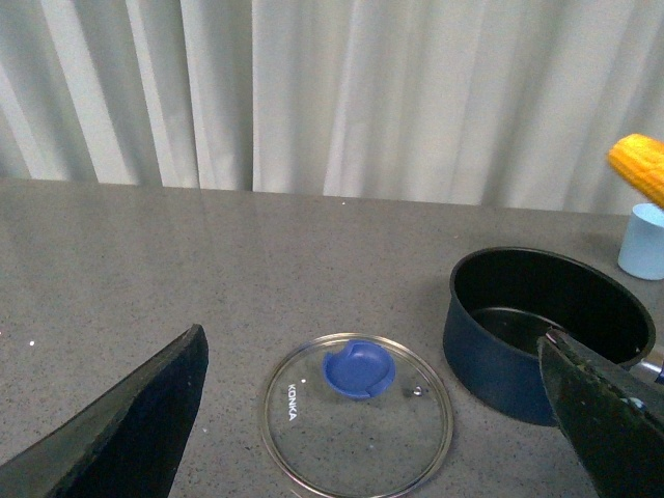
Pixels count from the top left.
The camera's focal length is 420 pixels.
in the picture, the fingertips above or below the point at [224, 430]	Above.
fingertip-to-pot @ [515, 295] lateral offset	Right by 19.8 cm.
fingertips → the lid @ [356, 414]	27.8 cm.
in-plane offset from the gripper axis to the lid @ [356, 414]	Right by 1.3 cm / down by 22.6 cm.
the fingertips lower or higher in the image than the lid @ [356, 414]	Higher.
